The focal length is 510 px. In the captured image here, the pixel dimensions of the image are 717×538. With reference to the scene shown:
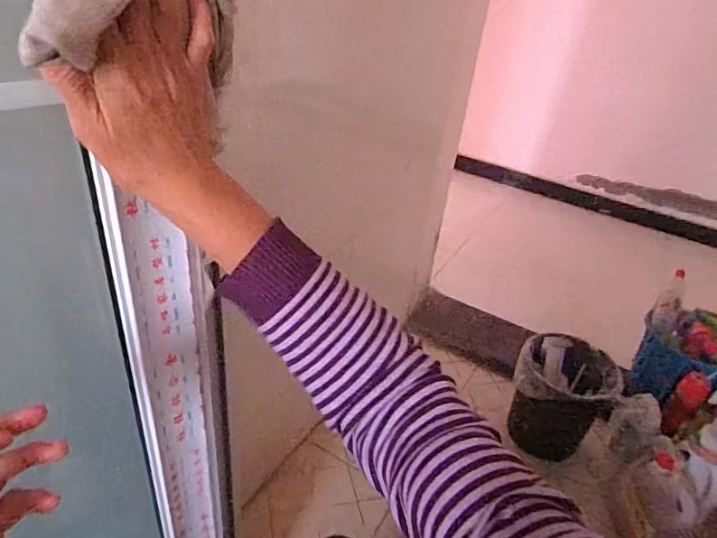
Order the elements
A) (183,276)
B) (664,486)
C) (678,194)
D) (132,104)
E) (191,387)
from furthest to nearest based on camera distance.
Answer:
(678,194) > (664,486) > (191,387) > (183,276) > (132,104)

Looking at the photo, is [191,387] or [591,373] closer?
[191,387]

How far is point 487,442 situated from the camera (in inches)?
13.36

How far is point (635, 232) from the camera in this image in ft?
7.40

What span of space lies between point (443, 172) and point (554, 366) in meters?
0.66

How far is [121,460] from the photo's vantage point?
632 millimetres

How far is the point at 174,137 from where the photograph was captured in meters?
0.33

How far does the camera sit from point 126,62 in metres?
0.31

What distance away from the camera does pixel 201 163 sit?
344mm

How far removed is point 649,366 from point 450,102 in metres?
0.95

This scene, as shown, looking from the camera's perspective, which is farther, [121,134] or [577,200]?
[577,200]

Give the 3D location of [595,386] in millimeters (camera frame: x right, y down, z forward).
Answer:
(588, 292, 1266)

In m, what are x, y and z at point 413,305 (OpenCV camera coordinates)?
(0.183, 0.123, 1.713)

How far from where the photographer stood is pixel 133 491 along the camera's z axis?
0.64 meters

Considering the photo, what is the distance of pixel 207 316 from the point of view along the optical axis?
1.636ft

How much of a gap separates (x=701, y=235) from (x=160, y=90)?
2.30 meters

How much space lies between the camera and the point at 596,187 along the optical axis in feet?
7.91

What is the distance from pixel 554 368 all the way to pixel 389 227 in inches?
29.23

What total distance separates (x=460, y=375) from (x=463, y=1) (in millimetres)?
1095

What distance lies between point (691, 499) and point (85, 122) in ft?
3.99

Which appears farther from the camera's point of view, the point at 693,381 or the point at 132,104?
the point at 693,381

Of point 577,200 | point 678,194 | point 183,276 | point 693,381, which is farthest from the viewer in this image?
point 577,200

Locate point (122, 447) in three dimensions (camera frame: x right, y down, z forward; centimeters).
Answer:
(-29.6, 22.4, 64.0)
